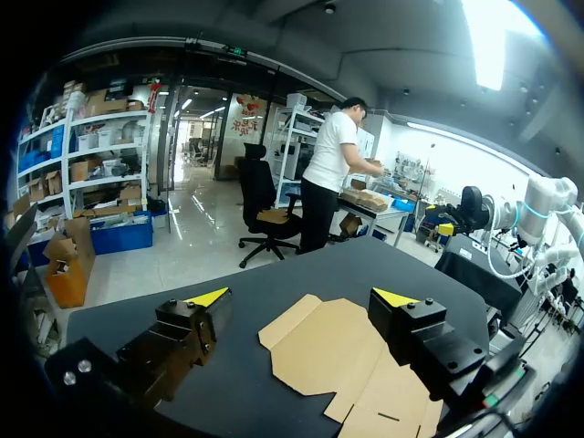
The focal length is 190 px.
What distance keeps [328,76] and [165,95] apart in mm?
2675

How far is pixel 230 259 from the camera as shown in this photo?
1742 mm

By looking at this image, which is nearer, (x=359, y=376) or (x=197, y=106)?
(x=359, y=376)

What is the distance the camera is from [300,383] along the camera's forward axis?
234mm

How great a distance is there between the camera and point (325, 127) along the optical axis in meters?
1.27

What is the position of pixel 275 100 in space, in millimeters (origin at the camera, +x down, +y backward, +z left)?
(-2336, -3032, 476)

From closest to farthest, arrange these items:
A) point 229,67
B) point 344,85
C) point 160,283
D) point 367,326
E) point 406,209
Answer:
point 367,326, point 160,283, point 406,209, point 229,67, point 344,85

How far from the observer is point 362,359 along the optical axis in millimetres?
289

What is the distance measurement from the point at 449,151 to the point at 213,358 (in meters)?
5.19

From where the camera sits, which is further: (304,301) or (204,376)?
(304,301)

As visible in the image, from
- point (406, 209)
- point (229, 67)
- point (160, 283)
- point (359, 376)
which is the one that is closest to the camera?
point (359, 376)

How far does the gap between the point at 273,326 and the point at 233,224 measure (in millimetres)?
2287

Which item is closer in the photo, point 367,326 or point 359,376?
point 359,376

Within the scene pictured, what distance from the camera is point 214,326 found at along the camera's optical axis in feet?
0.28

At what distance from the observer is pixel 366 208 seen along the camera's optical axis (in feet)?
4.94

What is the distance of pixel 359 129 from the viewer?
3.49 metres

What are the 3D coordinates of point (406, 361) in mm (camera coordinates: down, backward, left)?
(60, -59, -46)

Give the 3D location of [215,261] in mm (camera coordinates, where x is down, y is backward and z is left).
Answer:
(339, -1663, 797)

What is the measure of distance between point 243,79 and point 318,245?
2.92 metres

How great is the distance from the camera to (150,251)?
1.48 m

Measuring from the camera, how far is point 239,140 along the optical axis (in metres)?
2.79

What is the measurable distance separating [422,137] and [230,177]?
4.91m

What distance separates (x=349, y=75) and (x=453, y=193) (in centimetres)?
348.2
